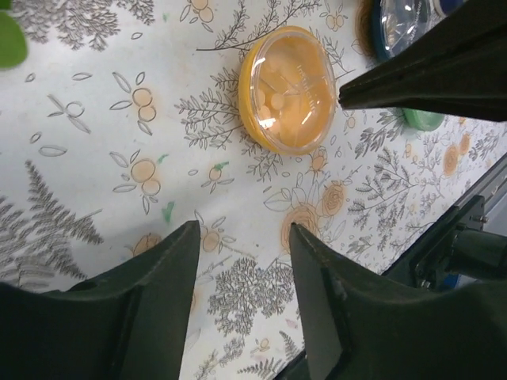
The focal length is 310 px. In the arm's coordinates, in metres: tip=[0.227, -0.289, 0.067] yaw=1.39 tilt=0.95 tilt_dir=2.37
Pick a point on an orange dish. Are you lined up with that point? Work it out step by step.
Orange dish: pixel (292, 89)
Spot straight below the gripper: (199, 215)
Offset right in the picture ≈ 0.061 m
Offset up in the picture ≈ 0.077 m
Picture right, in the arm's axes = (cos(yaw), sin(yaw)) = (cos(1.39), sin(1.39)) = (0.180, 0.984)
Picture up, in the arm's axes = (-sin(yaw), cos(yaw)) = (-0.984, 0.180)
Move = offset right · picture right + offset up · picture up = 0.061 · (0.180, 0.984) + 0.077 · (-0.984, 0.180) = (-0.065, 0.074) m
Target = tip + move = (0.227, -0.289) + (-0.065, 0.074) = (0.162, -0.215) m
Distance to move = √((-0.065)² + 0.074²) = 0.098 m
Lined up (within 0.02 m)? 0.098 ≥ 0.02, so no
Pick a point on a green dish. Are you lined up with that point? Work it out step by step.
Green dish: pixel (424, 119)
Spot straight below the gripper: (199, 215)
Offset right in the picture ≈ 0.225 m
Offset up in the picture ≈ 0.069 m
Picture right, in the arm's axes = (cos(yaw), sin(yaw)) = (cos(1.39), sin(1.39)) = (0.180, 0.984)
Picture up, in the arm's axes = (-sin(yaw), cos(yaw)) = (-0.984, 0.180)
Move = offset right · picture right + offset up · picture up = 0.225 · (0.180, 0.984) + 0.069 · (-0.984, 0.180) = (-0.027, 0.234) m
Target = tip + move = (0.227, -0.289) + (-0.027, 0.234) = (0.200, -0.055) m
Distance to move = √((-0.027)² + 0.234²) = 0.236 m
Lined up (within 0.02 m)? 0.236 ≥ 0.02, so no
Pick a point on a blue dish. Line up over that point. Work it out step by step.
Blue dish: pixel (400, 24)
Spot straight below the gripper: (199, 215)
Offset right in the picture ≈ 0.165 m
Offset up in the picture ≈ 0.138 m
Picture right, in the arm's axes = (cos(yaw), sin(yaw)) = (cos(1.39), sin(1.39)) = (0.180, 0.984)
Picture up, in the arm's axes = (-sin(yaw), cos(yaw)) = (-0.984, 0.180)
Move = offset right · picture right + offset up · picture up = 0.165 · (0.180, 0.984) + 0.138 · (-0.984, 0.180) = (-0.106, 0.187) m
Target = tip + move = (0.227, -0.289) + (-0.106, 0.187) = (0.121, -0.102) m
Distance to move = √((-0.106)² + 0.187²) = 0.215 m
Lined up before the move (within 0.02 m)? 0.215 ≥ 0.02, so no
